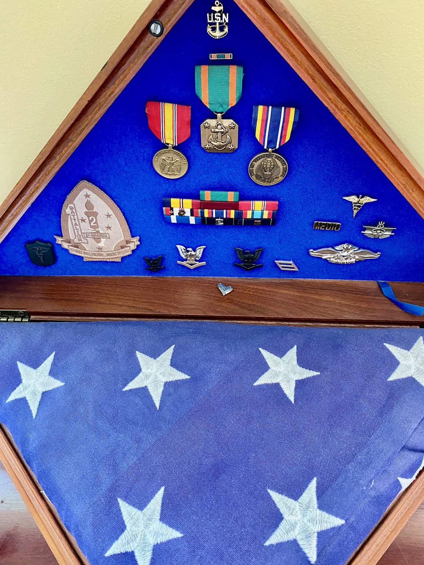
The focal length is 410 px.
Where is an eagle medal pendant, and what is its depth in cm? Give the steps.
Location: (268, 168)
Opposite edges: (248, 171), (288, 165)
Apparent size = √((288 − 248)² + (171 − 165)²) = 40 px
Physical size ≈ 3.2 cm
Distance = focal length × physical size ÷ apparent size = 410 × 3.2 ÷ 40 = 32.8 cm
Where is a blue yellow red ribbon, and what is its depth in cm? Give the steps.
Location: (274, 125)
Opposite edges: (254, 134), (298, 112)
Apparent size = √((298 − 254)² + (134 − 112)²) = 49 px
Physical size ≈ 3.7 cm
Distance = focal length × physical size ÷ apparent size = 410 × 3.7 ÷ 49 = 31.0 cm
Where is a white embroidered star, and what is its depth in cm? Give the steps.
Location: (34, 384)
Opposite edges: (9, 402), (54, 352)
Apparent size = √((54 − 9)² + (402 − 352)²) = 67 px
Physical size ≈ 5.8 cm
Distance = focal length × physical size ÷ apparent size = 410 × 5.8 ÷ 67 = 35.5 cm
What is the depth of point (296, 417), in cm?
33.1
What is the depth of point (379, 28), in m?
0.349
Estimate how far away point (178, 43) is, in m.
0.277
